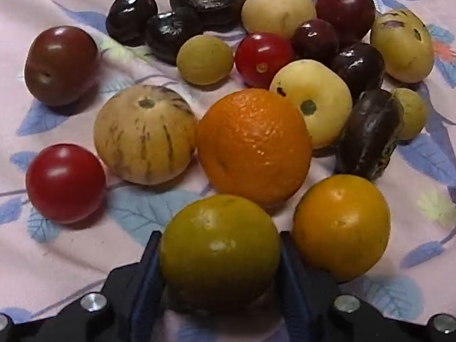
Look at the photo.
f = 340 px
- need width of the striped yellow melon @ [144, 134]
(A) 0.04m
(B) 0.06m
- A
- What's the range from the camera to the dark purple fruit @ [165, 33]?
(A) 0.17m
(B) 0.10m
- A
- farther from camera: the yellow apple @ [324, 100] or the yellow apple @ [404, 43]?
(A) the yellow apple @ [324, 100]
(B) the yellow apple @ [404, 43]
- B
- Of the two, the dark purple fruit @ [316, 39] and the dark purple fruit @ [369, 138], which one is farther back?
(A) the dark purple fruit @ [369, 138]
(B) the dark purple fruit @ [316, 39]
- B
